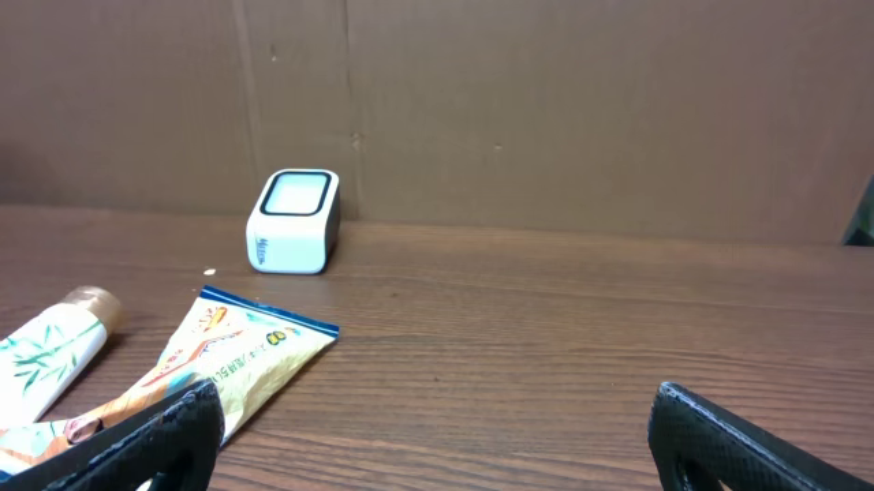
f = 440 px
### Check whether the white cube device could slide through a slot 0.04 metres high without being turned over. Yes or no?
No.

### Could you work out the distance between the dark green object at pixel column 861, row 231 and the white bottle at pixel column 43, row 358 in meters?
0.919

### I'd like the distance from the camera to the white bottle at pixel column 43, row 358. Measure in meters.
0.323

